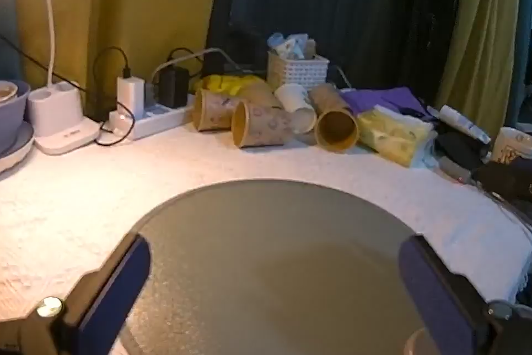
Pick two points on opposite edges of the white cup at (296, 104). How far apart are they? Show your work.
Actual size ≈ 10.0 cm
Edges: (286, 84), (310, 131)
Apparent size = sqrt((310 - 286)^2 + (131 - 84)^2) = 53 px
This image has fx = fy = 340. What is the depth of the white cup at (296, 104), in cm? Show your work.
Depth = focal length * actual size / apparent size = 340 * 10.0 / 53 = 64.2 cm
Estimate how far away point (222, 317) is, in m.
0.23
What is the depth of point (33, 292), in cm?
20.5
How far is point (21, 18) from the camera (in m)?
0.37
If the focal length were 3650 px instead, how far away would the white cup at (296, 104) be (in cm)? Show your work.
Depth = focal length * actual size / apparent size = 3650 * 10.0 / 53 = 688.7 cm
